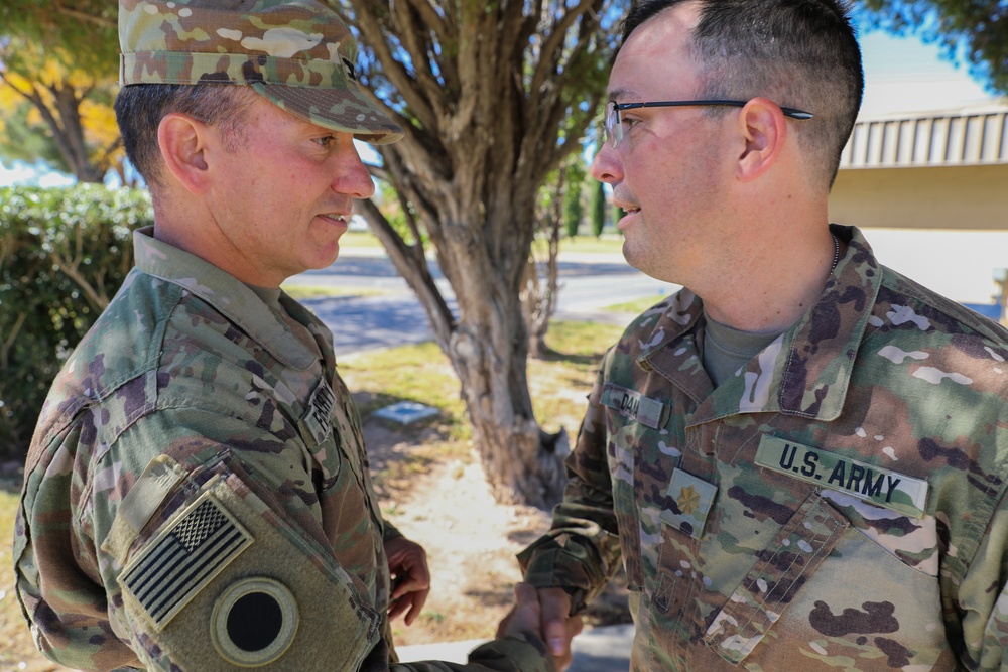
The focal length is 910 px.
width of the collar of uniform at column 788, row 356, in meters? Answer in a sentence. The physical width of the collar of uniform at column 788, row 356 comes out to 0.168 meters.
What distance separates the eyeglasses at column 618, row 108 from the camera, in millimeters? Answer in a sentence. From the lens, the eyeglasses at column 618, row 108 is about 683 millimeters away.
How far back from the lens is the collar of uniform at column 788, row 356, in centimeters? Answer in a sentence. The collar of uniform at column 788, row 356 is at a depth of 65.3 centimeters.
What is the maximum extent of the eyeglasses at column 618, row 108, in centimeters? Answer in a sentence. The maximum extent of the eyeglasses at column 618, row 108 is roughly 15.5 centimeters.
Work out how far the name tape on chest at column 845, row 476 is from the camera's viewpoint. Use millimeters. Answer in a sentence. Relative to the camera, the name tape on chest at column 845, row 476 sits at a depth of 616 millimeters.
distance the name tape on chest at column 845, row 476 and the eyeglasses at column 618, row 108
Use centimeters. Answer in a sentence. The real-world distance between the name tape on chest at column 845, row 476 and the eyeglasses at column 618, row 108 is approximately 31.0 centimeters.
